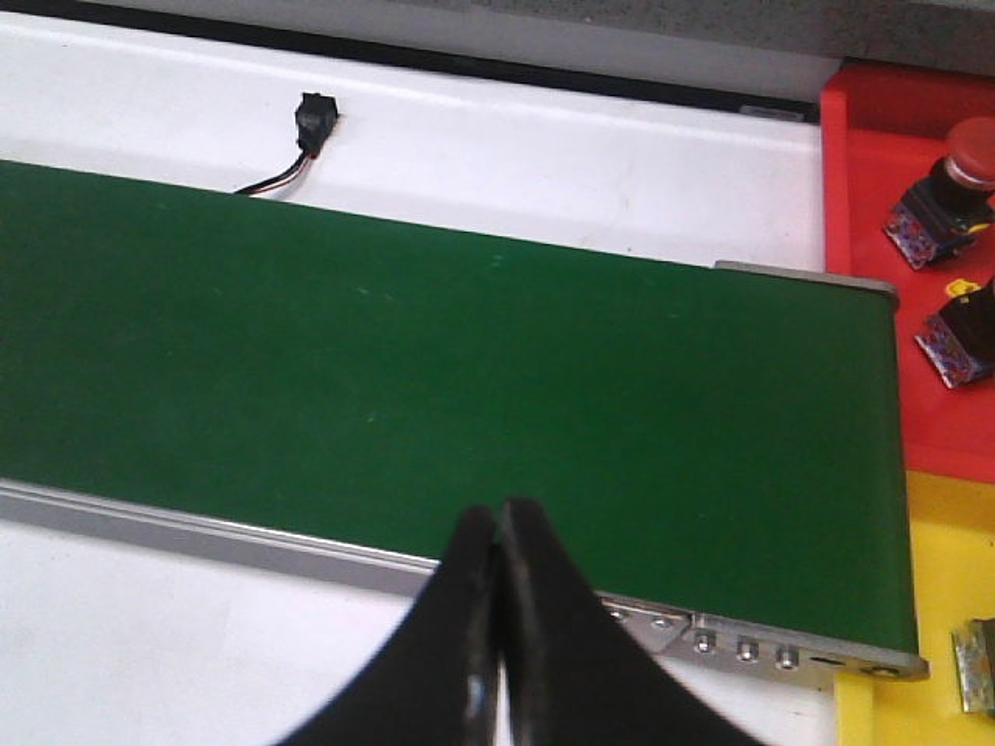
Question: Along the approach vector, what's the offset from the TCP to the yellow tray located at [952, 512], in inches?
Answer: 7.8 in

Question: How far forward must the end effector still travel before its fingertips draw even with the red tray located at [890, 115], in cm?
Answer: 37.7 cm

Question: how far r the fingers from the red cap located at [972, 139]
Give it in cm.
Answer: 35.4 cm

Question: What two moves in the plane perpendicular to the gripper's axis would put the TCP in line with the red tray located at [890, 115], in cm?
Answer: 22.7 cm right; 4.4 cm up

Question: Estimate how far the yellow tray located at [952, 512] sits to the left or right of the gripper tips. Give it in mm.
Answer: 198 mm right

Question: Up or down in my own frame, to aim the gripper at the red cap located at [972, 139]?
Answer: up

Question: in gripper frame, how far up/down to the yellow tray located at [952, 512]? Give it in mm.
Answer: 114 mm down

